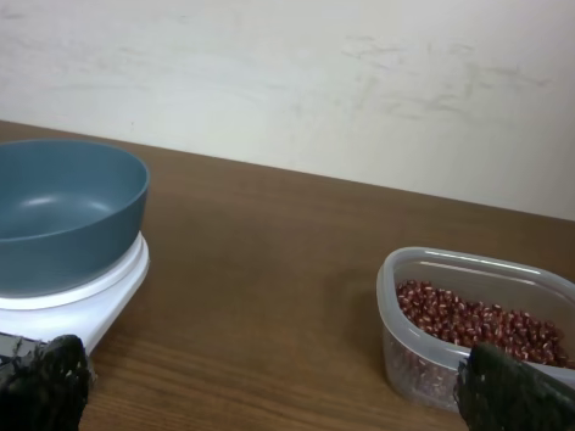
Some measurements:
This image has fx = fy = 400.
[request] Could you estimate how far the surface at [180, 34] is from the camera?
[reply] 56.4 centimetres.
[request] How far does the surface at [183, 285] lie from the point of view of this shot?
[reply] 36.7 centimetres.
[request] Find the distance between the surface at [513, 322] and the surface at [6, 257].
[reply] 36.7 centimetres.
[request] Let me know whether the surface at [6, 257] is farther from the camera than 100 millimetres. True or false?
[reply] True.
